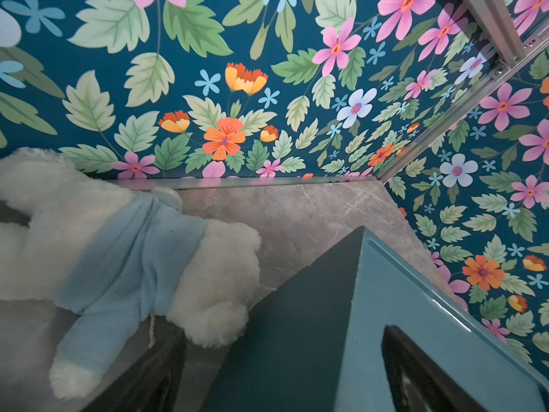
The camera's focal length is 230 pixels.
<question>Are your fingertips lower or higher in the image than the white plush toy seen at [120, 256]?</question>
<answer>lower</answer>
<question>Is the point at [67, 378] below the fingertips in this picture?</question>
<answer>yes</answer>
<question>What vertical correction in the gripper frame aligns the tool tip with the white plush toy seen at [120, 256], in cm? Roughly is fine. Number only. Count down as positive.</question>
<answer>4</answer>
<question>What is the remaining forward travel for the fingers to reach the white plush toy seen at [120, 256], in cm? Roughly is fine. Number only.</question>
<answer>10</answer>
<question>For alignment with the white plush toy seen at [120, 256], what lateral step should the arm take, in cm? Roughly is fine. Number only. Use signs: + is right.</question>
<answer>-15</answer>
